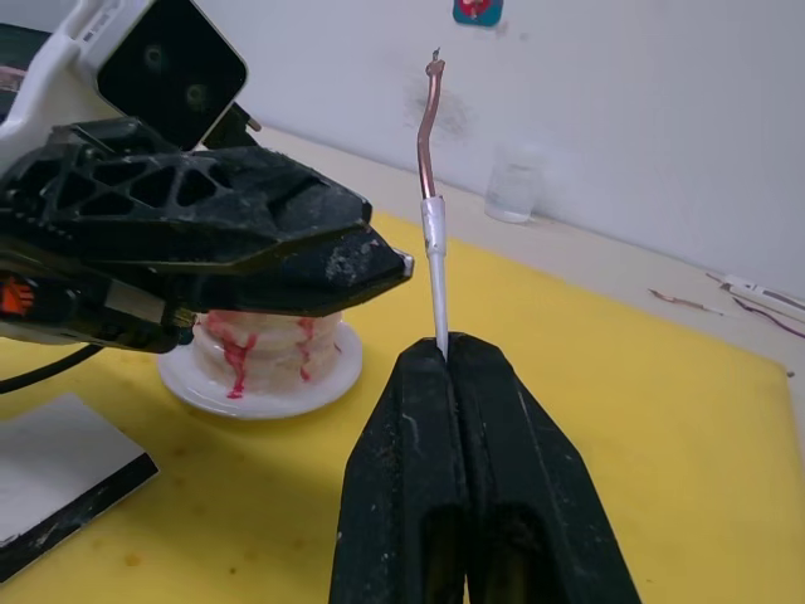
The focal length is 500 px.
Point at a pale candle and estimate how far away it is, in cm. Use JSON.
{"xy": [437, 232], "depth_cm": 10.3}
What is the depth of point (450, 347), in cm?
8.8
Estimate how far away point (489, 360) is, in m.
0.082
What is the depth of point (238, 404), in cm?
25.8
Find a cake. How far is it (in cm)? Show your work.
Location: (271, 352)
Endpoints: (194, 354), (337, 354)
Span in the image = 337 - 194 = 143 px
Actual span ~ 7.8 cm
Depth = focal length * actual span / span in the image = 500 * 7.8 / 143 = 27.3 cm
